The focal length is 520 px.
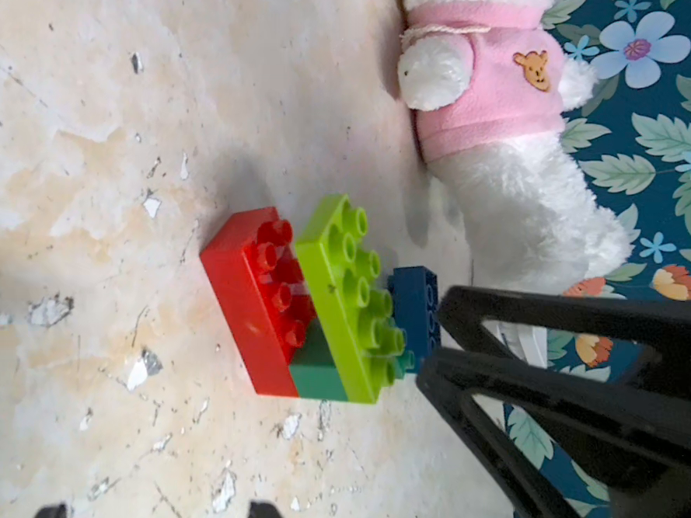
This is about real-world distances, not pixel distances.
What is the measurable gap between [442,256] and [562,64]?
6.75 inches

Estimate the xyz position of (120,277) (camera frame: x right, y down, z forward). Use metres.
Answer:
(-0.068, 0.006, 0.149)

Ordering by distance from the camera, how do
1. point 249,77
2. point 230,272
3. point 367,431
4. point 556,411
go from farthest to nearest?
1. point 367,431
2. point 249,77
3. point 230,272
4. point 556,411

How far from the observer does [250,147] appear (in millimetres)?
230

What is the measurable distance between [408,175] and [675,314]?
279mm

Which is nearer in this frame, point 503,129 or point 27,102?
point 27,102

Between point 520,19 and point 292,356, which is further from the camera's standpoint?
point 520,19

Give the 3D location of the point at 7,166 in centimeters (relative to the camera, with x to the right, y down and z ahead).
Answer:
(-8.5, -2.2, 11.4)

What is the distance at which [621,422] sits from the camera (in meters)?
0.155

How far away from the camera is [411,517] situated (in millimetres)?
381

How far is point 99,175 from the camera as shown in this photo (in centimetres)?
14.4

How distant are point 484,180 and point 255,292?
0.296 m

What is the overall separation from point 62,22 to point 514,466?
177 mm

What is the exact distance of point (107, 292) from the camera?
144 millimetres

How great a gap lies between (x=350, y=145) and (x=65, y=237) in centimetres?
23.5

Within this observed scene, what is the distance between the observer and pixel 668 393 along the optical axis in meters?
0.198

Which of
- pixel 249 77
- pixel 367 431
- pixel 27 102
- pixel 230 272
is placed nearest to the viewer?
pixel 27 102

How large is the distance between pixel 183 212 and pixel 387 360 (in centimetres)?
8.4

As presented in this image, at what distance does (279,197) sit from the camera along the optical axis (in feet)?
0.818

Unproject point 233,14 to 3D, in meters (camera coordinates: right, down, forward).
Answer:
(-0.049, -0.104, 0.228)

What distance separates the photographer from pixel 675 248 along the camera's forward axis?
2.462 ft

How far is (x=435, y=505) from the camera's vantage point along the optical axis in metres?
0.435

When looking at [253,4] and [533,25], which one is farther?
[533,25]
